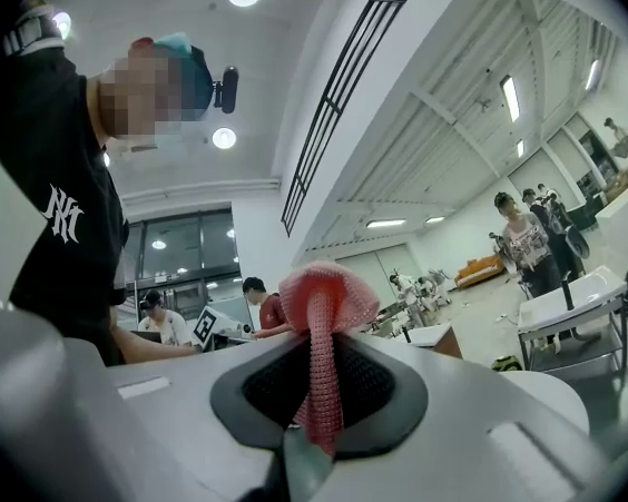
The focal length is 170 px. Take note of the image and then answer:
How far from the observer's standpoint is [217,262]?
3982 mm

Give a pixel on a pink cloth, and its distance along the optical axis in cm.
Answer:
[324, 303], 10.0 cm

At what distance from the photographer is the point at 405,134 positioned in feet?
5.929

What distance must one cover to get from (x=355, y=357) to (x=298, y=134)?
423.1 cm

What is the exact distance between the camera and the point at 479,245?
4.181 meters

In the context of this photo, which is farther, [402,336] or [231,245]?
[231,245]

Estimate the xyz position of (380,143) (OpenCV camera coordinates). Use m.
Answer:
(0.872, -1.439, 1.894)

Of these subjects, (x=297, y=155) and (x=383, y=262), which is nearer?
(x=297, y=155)

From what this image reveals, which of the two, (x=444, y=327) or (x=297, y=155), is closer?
(x=444, y=327)

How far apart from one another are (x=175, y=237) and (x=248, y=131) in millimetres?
3327

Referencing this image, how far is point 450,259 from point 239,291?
7.066m

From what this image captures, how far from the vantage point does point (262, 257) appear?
13.624ft

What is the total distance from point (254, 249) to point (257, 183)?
6.480 feet

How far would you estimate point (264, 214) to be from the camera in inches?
181.84

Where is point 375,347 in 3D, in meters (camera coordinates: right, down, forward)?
(0.030, 0.048, 0.073)

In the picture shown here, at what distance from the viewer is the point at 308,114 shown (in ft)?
9.195

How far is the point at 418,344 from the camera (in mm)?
1345

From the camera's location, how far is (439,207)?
435.2cm
